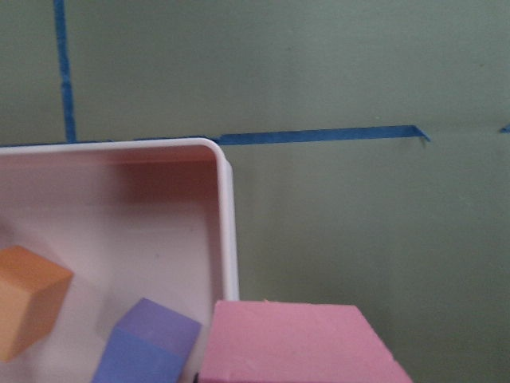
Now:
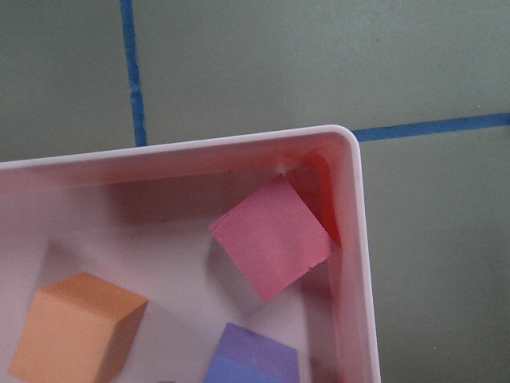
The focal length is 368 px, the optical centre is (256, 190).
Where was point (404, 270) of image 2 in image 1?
[299, 261]
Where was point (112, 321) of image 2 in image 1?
[29, 292]
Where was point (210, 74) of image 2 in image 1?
[135, 70]
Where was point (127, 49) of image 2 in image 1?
[59, 41]
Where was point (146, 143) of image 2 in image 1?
[73, 131]
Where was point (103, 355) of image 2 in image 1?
[21, 320]
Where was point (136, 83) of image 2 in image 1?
[66, 74]
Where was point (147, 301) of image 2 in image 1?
[71, 274]
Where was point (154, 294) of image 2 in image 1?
[79, 268]
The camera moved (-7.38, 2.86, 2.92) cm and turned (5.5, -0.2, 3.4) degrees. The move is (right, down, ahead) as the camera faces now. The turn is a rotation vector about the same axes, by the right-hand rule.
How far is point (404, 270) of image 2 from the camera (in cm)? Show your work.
Match in image 1: (299, 261)
Lens distortion: small
With the camera's turn undone = (299, 261) rotated by (-5.5, 0.2, -3.4) degrees = (307, 296)
Disparity in x = 307 - 404 = -97 px
Pixels from centre = 307 - 256 = 51 px
Depth = (focal length * move right - pixels from centre * move ahead) / disparity = (368 * (-7.38) - 51 * 2.92) / (-97) = (-2715.84 - 148.92) / (-97) = -2864.76 / (-97) = 29.5 cm
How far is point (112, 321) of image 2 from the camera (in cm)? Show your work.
Match in image 1: (29, 292)
Lens distortion: small
With the camera's turn undone = (29, 292) rotated by (-5.5, 0.2, -3.4) degrees = (31, 345)
Disparity in x = 31 - 112 = -81 px
Pixels from centre = 31 - 256 = -225 px
Depth = (focal length * move right - pixels from centre * move ahead) / disparity = (368 * (-7.38) - (-225) * 2.92) / (-81) = (-2715.84 - (-657)) / (-81) = -2058.84 / (-81) = 25.4 cm
